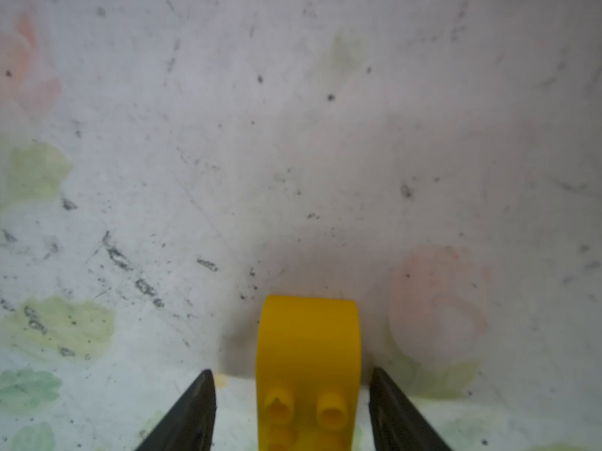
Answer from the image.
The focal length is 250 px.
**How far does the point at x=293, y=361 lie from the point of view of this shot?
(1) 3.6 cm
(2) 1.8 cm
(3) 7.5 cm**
3

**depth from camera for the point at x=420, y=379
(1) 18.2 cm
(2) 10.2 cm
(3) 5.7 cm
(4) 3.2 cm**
2

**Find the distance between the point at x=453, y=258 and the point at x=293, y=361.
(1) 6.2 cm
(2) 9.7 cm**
1

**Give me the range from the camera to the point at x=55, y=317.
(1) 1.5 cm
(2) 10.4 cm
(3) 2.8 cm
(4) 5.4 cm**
2

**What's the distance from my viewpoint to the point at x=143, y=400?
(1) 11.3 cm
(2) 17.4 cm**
1

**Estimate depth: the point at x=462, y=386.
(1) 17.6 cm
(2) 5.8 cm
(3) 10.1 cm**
3

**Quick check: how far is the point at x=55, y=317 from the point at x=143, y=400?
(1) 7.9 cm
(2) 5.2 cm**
2

